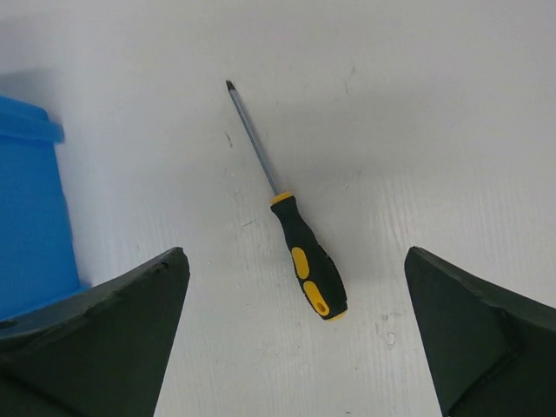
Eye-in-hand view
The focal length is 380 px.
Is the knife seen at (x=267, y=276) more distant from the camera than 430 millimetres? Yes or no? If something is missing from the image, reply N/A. N/A
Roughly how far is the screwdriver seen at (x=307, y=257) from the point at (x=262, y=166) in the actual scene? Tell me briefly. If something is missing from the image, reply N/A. Roughly 80 millimetres in a straight line.
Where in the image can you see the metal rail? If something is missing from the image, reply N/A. N/A
